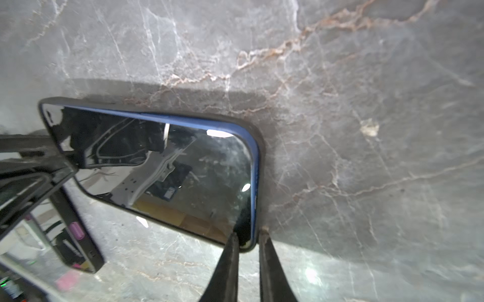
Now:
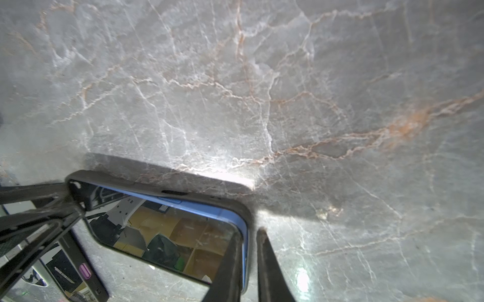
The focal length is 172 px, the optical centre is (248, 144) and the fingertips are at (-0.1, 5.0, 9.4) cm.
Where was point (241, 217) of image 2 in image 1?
[250, 134]
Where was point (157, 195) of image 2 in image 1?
[139, 111]
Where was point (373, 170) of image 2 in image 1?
[471, 32]
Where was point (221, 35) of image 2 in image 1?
out of view
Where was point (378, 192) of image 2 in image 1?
[474, 74]
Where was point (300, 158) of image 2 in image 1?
[341, 32]
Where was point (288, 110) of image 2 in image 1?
out of view
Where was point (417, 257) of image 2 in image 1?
out of view
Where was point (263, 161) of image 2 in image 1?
[283, 50]
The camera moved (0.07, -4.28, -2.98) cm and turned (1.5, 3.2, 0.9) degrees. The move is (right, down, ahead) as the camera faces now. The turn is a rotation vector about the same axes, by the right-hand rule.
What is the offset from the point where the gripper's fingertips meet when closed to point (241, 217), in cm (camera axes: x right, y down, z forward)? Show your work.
Match in image 1: (250, 134)
Lens distortion: small
With the camera's turn undone = (250, 134) rotated by (-1.5, -3.2, -0.9) degrees = (240, 139)
Shift in y = 139 - 217 = -78 px
Pixels from centre = 139 - 144 = -5 px
Depth = (focal length · move down - pixels from centre · move ahead) / shift = (172 · (-4.28) - (-5) · (-2.98)) / (-78) = (-736.16 - 14.9) / (-78) = -751.06 / (-78) = 9.6 cm
Right of the camera ≈ -0.4 cm
Down from the camera ≈ 3.9 cm
From the fingertips = (right, down, depth) - fingertips = (-0.4, 3.9, 9.6) - (-0.1, 5.0, 9.4) = (-0.3, -1.1, 0.2) cm
Between the fingers? maybe
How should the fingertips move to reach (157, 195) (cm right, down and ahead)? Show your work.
Match in image 1: (139, 111)
Lens distortion: small
With the camera's turn undone = (139, 111) rotated by (-1.5, -3.2, -0.9) degrees = (125, 116)
Shift in y = 116 - 195 = -79 px
Pixels from centre = 116 - 144 = -28 px
Depth = (focal length · move down - pixels from centre · move ahead) / shift = (172 · (-4.28) - (-28) · (-2.98)) / (-79) = (-736.16 - 83.44) / (-79) = -819.6 / (-79) = 10.4 cm
Right of the camera ≈ -5.5 cm
Down from the camera ≈ 2.9 cm
From the fingertips = (right, down, depth) - fingertips = (-5.5, 2.9, 10.4) - (-0.1, 5.0, 9.4) = (-5.4, -2.1, 1.0) cm
Between the fingers? no
